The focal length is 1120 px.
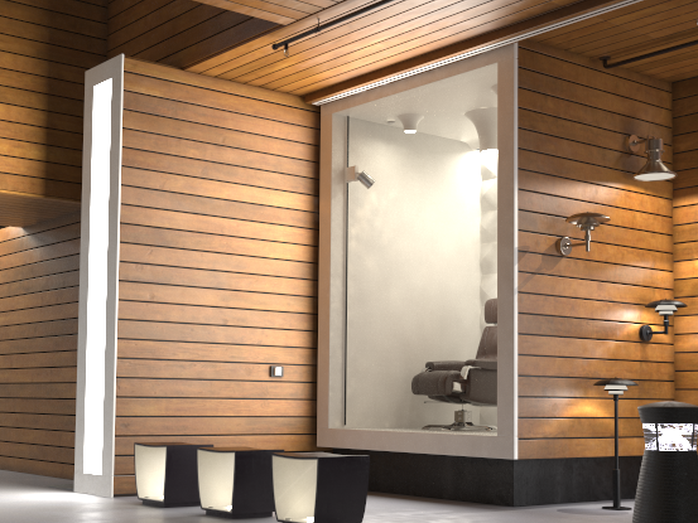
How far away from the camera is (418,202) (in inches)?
367

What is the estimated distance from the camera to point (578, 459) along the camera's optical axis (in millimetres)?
7729

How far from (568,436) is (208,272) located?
2.80 metres

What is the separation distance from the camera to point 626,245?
7991 millimetres

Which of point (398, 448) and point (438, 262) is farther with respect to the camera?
point (438, 262)

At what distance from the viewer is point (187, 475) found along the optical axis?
688 cm

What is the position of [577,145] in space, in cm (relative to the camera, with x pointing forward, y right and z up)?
(773, 155, 78)

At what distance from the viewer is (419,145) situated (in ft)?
30.8

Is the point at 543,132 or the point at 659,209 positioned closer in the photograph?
the point at 543,132

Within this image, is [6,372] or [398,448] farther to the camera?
[6,372]

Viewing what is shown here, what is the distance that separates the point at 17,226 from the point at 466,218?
403 centimetres

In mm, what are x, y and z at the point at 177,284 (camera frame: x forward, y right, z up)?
(7959, -1229, -163)

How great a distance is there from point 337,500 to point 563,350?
236 cm

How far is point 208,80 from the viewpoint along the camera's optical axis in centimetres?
830

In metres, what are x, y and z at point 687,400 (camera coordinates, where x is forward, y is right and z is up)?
(8.13, 2.44, -1.00)

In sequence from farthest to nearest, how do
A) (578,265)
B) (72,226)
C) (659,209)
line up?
(72,226) > (659,209) > (578,265)

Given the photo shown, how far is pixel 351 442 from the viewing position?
828 centimetres

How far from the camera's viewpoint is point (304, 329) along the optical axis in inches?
341

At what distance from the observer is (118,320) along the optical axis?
300 inches

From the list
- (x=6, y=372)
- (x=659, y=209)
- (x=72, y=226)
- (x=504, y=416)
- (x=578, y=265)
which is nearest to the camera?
(x=504, y=416)

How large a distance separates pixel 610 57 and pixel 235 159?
9.08ft

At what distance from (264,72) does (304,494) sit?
3.45 meters

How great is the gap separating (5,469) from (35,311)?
5.01ft
